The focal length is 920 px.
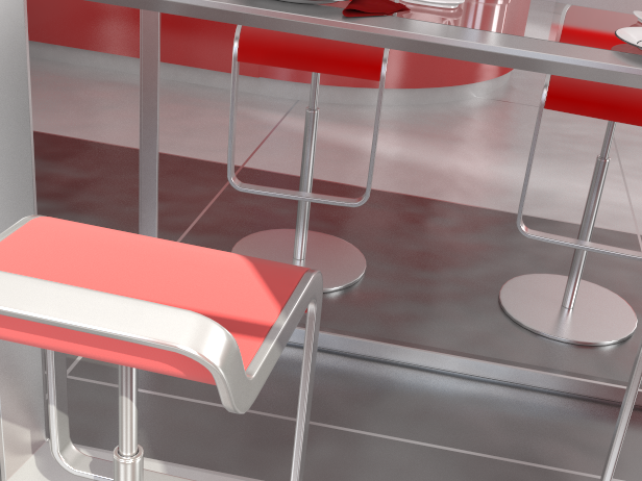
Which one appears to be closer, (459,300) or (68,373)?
(68,373)

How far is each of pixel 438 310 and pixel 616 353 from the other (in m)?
0.52

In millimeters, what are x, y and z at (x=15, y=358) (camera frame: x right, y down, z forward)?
(-572, 223, 1774)

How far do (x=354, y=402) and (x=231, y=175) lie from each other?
0.75 m

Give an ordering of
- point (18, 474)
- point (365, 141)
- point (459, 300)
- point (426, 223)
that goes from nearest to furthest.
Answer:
point (18, 474), point (459, 300), point (426, 223), point (365, 141)

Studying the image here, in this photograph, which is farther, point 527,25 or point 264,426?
point 264,426

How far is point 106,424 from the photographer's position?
2.06m

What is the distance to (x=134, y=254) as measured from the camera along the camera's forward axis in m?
1.19

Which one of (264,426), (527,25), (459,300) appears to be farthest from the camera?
(459,300)

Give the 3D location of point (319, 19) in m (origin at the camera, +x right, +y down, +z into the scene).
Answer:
(0.00, -0.32, 1.36)

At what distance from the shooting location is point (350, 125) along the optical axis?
13.5ft

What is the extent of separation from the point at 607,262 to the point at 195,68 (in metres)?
2.24

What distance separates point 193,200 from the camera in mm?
3212

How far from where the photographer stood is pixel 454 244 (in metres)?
3.09

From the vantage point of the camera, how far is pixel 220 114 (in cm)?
409

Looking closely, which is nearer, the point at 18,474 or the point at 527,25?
the point at 527,25

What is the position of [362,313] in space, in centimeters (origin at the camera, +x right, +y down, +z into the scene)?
(12, 21, 261)

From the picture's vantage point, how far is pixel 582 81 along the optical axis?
232cm

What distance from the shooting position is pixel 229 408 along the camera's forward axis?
918 mm

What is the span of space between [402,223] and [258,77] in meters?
1.47

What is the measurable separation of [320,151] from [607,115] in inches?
64.9

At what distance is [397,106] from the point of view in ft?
14.6

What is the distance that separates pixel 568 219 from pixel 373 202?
2.40 ft
